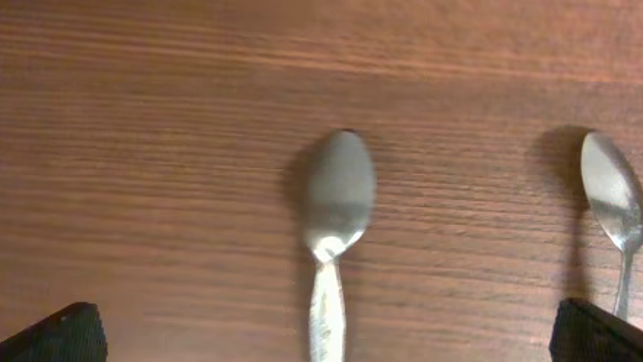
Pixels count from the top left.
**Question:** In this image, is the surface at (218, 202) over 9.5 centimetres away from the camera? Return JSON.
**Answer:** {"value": true}

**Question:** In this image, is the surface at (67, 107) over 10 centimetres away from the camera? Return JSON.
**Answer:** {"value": true}

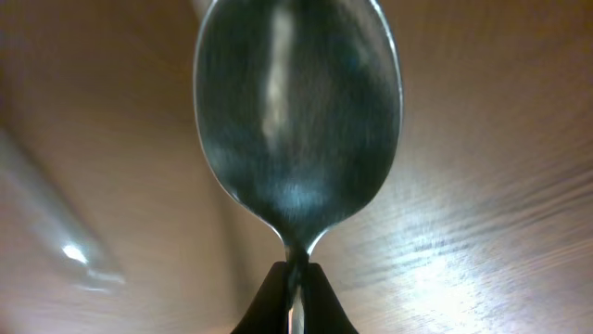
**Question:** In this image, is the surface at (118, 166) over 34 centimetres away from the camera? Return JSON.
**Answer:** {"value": false}

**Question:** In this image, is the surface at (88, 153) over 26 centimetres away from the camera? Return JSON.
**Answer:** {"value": false}

